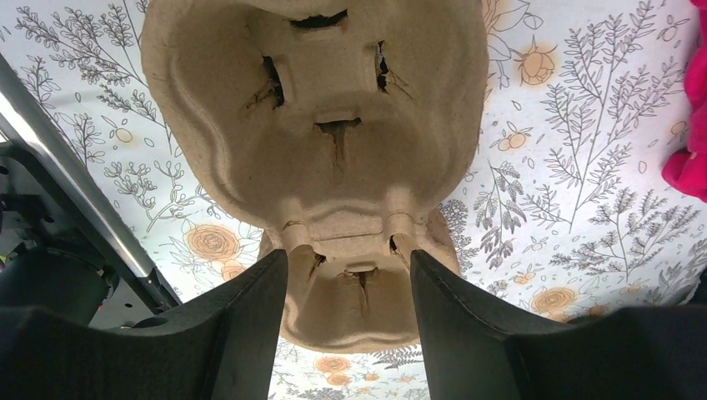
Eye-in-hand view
Check which of point (483, 165) and point (141, 22) is farther from the camera. -> Point (483, 165)
How far is point (202, 307) from me, looking through this camera? -> 0.082 m
Tell me how far into the scene point (554, 152) sits, measured from the camera. -> 0.225 m
How far does the camera sit from point (575, 137)? -> 0.218 m
